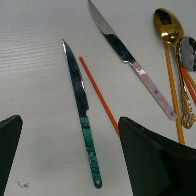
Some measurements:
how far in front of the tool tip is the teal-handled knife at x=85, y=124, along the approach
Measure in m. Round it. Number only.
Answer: 0.06
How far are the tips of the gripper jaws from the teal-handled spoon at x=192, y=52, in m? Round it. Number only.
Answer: 0.23
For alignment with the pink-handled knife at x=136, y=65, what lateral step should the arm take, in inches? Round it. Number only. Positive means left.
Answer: -4
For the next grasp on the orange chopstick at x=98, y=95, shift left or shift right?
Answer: right
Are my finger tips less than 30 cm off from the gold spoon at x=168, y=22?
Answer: Yes
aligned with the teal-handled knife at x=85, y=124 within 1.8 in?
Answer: No
